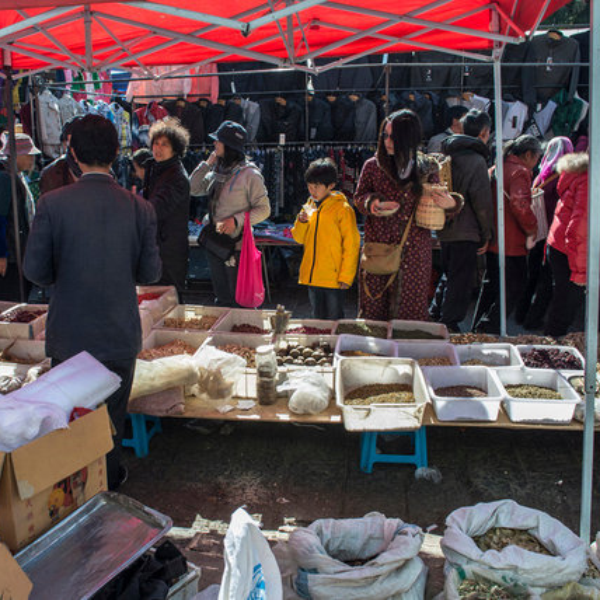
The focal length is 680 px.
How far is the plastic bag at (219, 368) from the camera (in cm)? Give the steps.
Endpoints: (211, 345), (211, 400)
Real size ~ 30.0 cm
Size in the image = 400 - 345 = 55 px
Depth = focal length * real size / size in the image = 680 * 30.0 / 55 = 370.9 cm
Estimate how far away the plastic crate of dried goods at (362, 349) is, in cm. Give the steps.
Endpoints: (334, 355), (396, 347)
Real size ~ 38.4 cm
Size in the image = sqrt((396 - 334)**2 + (355 - 347)**2) = 63 px
Depth = focal length * real size / size in the image = 680 * 38.4 / 63 = 414.5 cm
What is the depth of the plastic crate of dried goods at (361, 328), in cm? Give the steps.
Endpoints: (336, 326), (388, 330)
Real size ~ 34.7 cm
Size in the image = sqrt((388 - 336)**2 + (330 - 326)**2) = 52 px
Depth = focal length * real size / size in the image = 680 * 34.7 / 52 = 453.8 cm
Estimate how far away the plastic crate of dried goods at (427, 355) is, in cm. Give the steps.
Endpoints: (397, 353), (455, 353)
Real size ~ 35.3 cm
Size in the image = 455 - 397 = 58 px
Depth = focal length * real size / size in the image = 680 * 35.3 / 58 = 413.9 cm
